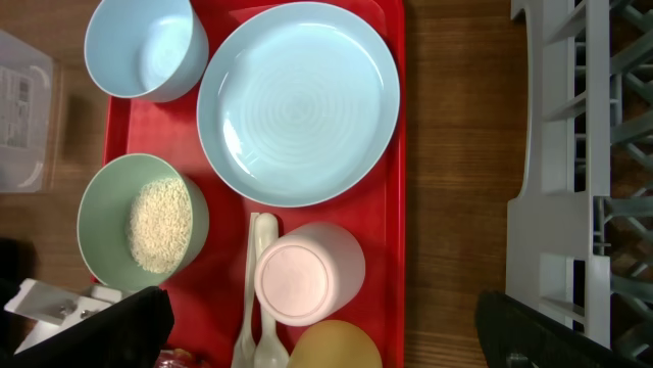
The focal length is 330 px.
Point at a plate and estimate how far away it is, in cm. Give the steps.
Location: (298, 102)
Edge pixels: (224, 179), (372, 30)
Size in pixels = sqrt((372 - 224)^2 + (179 - 30)^2) = 210 px
Physical size ≈ 18.6 cm
Distance from the camera = focal length * physical size / size in pixels = 330 * 18.6 / 210 = 29.2 cm
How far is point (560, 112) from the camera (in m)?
0.197
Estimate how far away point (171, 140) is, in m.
0.338
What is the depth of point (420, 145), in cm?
28.6
